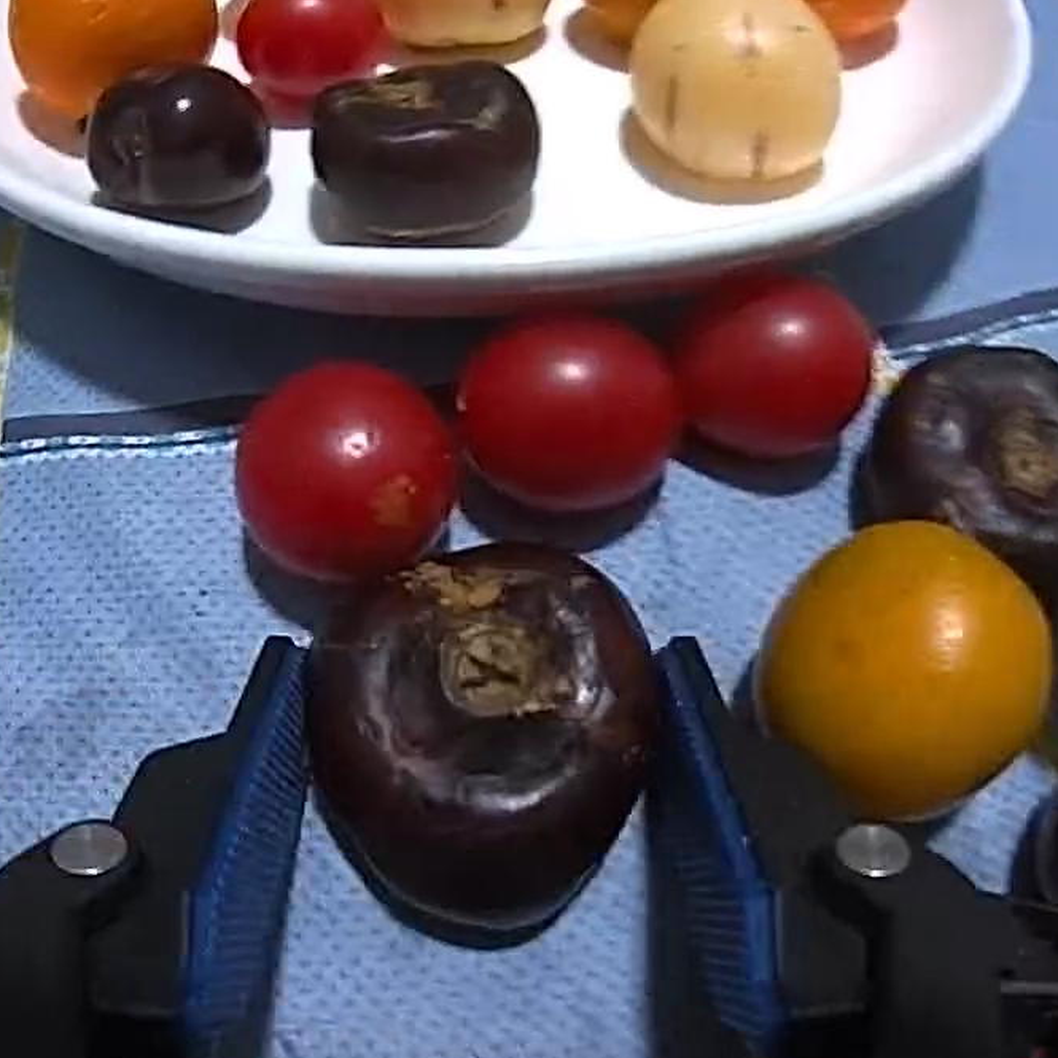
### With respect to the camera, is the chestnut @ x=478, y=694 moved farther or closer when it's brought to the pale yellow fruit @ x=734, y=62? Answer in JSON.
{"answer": "farther"}

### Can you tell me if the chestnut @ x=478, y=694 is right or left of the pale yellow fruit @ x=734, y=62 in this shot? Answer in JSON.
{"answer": "left"}

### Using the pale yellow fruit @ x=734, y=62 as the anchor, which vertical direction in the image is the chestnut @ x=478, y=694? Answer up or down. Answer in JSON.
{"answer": "down"}

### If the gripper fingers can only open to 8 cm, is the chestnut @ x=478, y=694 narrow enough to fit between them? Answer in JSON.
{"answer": true}

